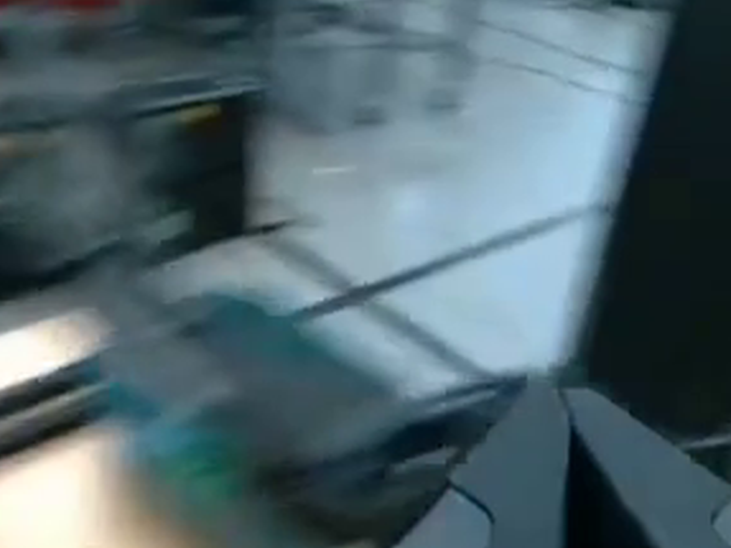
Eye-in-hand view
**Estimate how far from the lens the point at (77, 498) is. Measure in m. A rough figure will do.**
Approx. 0.74 meters

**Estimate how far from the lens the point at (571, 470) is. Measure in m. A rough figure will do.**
Approx. 0.08 meters

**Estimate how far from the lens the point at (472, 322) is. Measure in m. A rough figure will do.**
Approx. 2.55 meters

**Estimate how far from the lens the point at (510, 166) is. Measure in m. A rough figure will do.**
Approx. 3.67 meters

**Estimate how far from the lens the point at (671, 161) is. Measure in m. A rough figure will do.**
Approx. 1.49 meters

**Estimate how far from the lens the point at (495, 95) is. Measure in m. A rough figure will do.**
Approx. 4.54 meters

